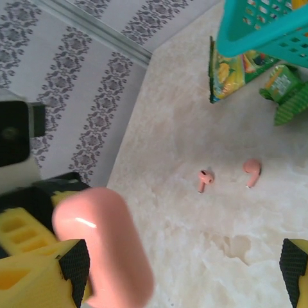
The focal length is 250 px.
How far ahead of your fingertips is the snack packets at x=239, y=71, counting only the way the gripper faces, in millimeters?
Looks like 286 mm.

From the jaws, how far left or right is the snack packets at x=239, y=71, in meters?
Estimate: 0.074 m right.

